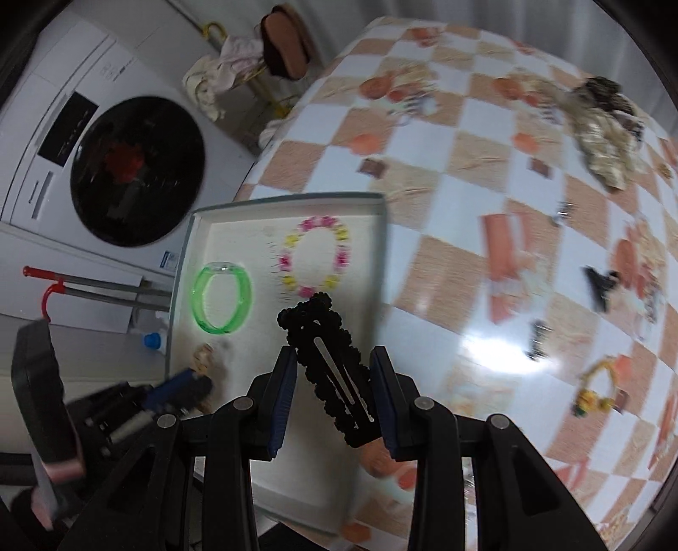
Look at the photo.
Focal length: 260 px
Relative to the camera, point (186,298) sits at a depth of 0.255 meters.
Relative to the camera, point (371,117) sits at a depth of 0.242 meters.
Relative to the camera, point (484,290) sits at a depth of 0.182 meters.
Relative to the camera, point (373,444) sits at a depth of 0.189 meters.
Relative to the camera, point (269,313) sits at a depth of 0.232 meters.
